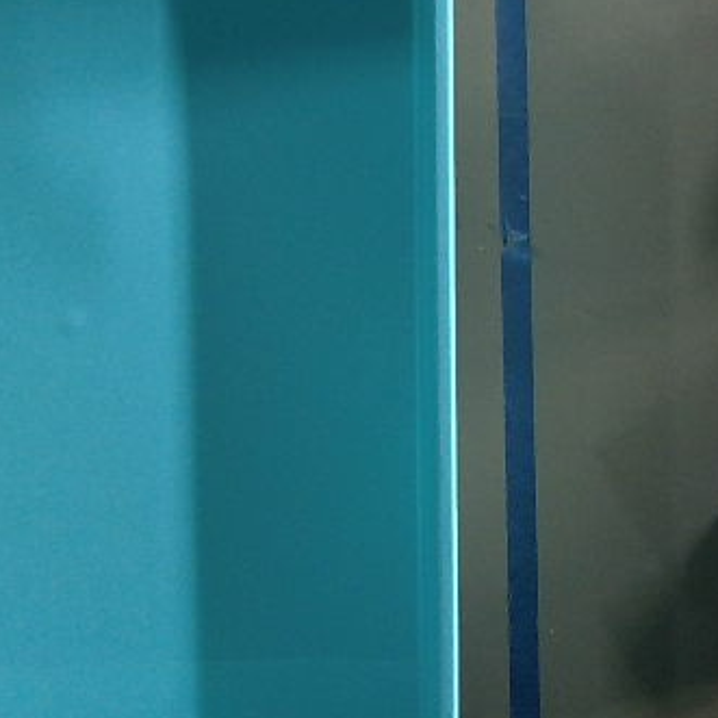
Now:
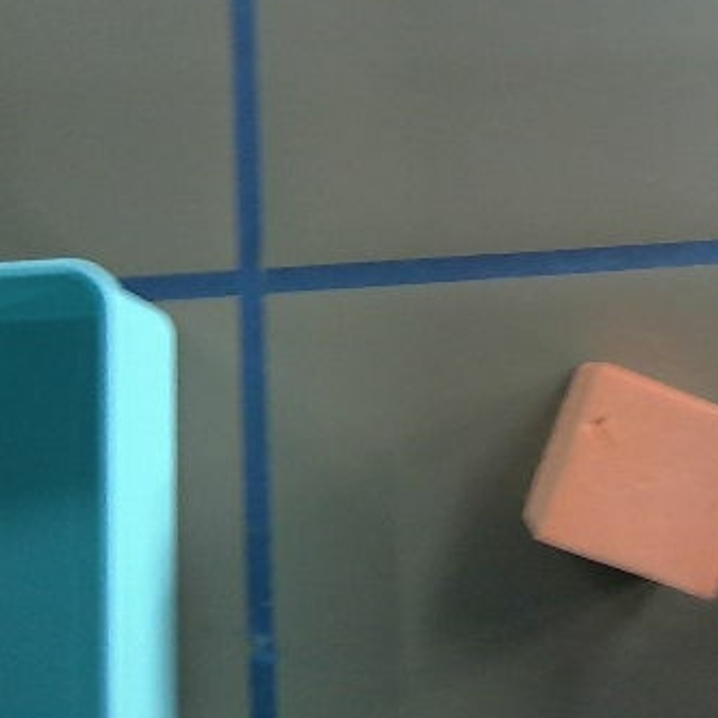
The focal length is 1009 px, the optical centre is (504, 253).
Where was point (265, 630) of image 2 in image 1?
[521, 226]
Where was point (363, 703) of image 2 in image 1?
[624, 316]
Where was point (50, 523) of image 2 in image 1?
[277, 91]
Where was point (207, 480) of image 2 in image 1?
[456, 54]
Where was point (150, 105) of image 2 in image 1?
out of view
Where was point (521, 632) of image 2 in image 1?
out of view
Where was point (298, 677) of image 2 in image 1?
[553, 283]
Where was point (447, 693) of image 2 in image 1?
out of view
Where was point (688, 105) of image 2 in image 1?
out of view
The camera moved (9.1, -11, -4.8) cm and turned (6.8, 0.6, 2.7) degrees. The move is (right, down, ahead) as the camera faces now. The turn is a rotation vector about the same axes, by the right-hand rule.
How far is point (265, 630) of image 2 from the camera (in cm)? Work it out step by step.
Same point in image 1: (521, 226)
Lens distortion: small
Without the rotation = (521, 226) rotated by (-6.8, -0.6, -2.7) degrees = (512, 345)
Disparity in y = 345 − 630 = -285 px
Pixels from centre = 345 − 253 = 92 px
Depth = (focal length × move down − pixels from centre × move ahead) ÷ disparity = (1009 × (-11) − 92 × (-4.8)) ÷ (-285) = (-11099 − (-441.6)) ÷ (-285) = -10657.4 ÷ (-285) = 37.4 cm
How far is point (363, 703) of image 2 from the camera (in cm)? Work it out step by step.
Same point in image 1: (624, 316)
Lens distortion: small
Without the rotation = (624, 316) rotated by (-6.8, -0.6, -2.7) degrees = (621, 432)
Disparity in y = 432 − 703 = -271 px
Pixels from centre = 432 − 253 = 179 px
Depth = (focal length × move down − pixels from centre × move ahead) ÷ disparity = (1009 × (-11) − 179 × (-4.8)) ÷ (-271) = (-11099 − (-859.2)) ÷ (-271) = -10239.8 ÷ (-271) = 37.8 cm
